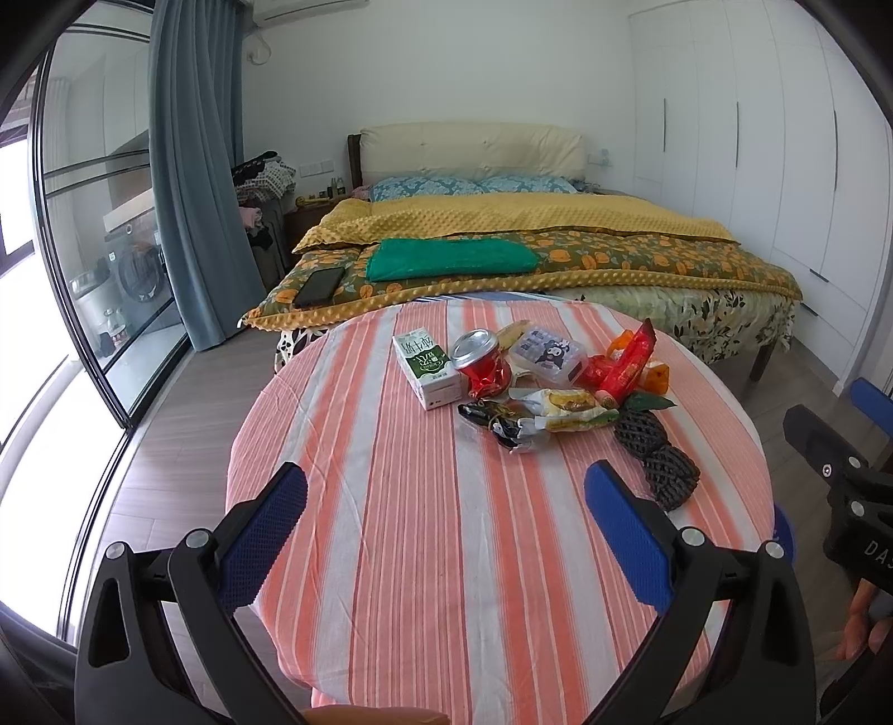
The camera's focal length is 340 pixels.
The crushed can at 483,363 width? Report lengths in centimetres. ~4.9 centimetres
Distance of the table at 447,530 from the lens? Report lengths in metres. ~0.268 metres
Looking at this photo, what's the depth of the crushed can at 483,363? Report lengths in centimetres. ~35.8 centimetres
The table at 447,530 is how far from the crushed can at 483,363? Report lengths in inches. ~6.8 inches
